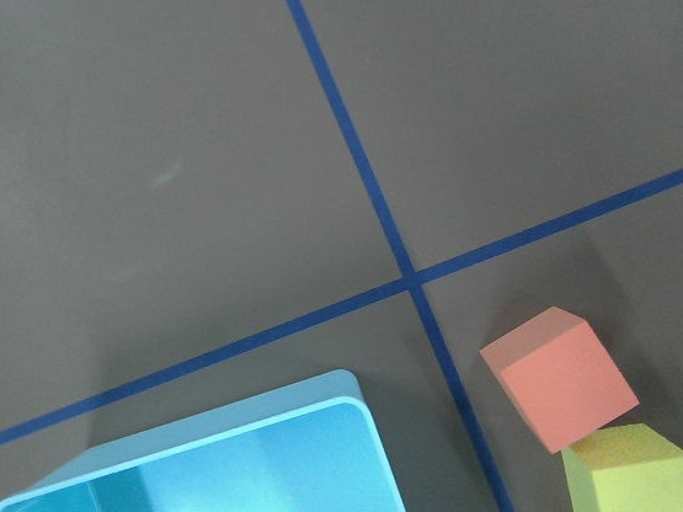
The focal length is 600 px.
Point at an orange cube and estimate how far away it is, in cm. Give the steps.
Location: (566, 388)
Edges: (525, 323), (594, 430)
Apparent size = √((594 - 525)² + (430 - 323)²) = 127 px
Actual size ≈ 8.2 cm
Distance = focal length · actual size / apparent size = 600 · 8.2 / 127 = 38.7 cm
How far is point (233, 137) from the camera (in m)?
0.44
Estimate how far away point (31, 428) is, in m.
0.45
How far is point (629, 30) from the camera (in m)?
0.42
